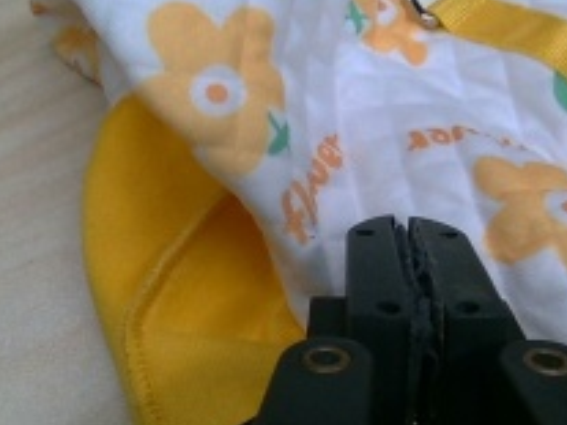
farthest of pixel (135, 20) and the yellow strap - the yellow strap
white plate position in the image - no white plate in view
